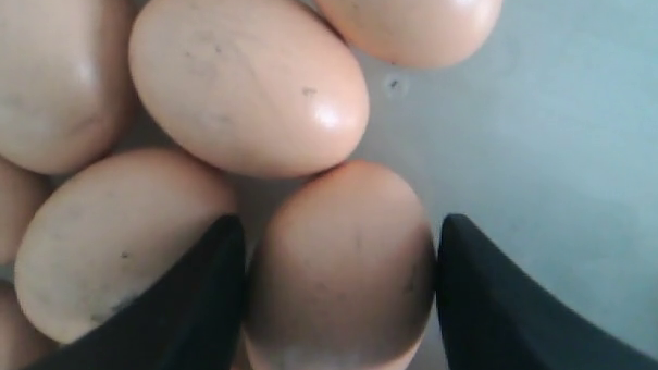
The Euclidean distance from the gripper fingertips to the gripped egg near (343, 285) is 2.2 centimeters.
